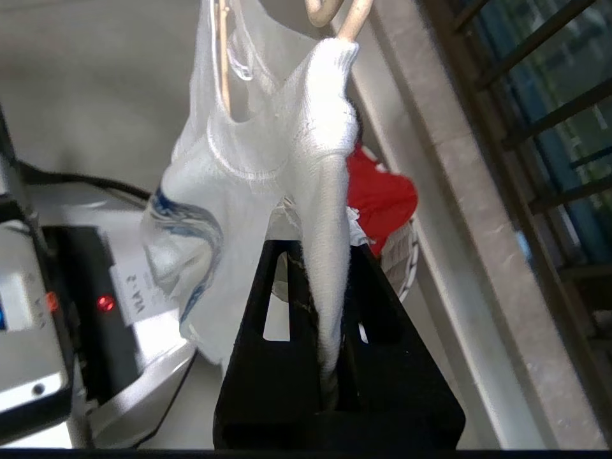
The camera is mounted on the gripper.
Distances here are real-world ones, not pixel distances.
Query: What is the direct line distance between point [539, 68] and point [436, 102]? Round it.
Result: 18 centimetres
Query: When you look at this photo, can you tell me which of the two, point [165, 116] or point [539, 68], is positioned farther away from the camera that took it?
Result: point [165, 116]
Query: Please report the distance between the lens and point [33, 46]. Round it.
Result: 98 centimetres
